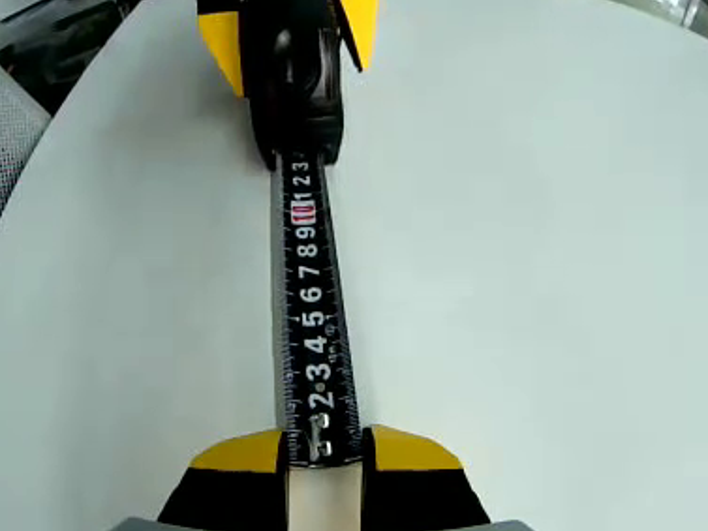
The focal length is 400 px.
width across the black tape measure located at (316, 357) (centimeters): 2.1
